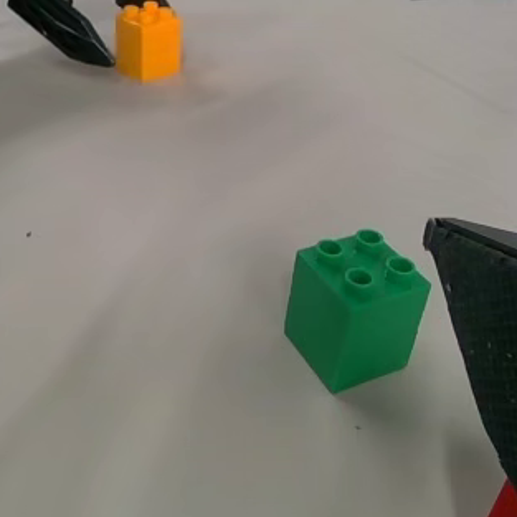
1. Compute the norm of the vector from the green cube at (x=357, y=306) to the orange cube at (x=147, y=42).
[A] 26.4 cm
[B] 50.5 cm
[A]
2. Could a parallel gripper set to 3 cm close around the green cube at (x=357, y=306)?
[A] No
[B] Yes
[A]
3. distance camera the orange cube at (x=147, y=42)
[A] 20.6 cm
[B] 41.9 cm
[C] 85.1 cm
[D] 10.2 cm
[B]
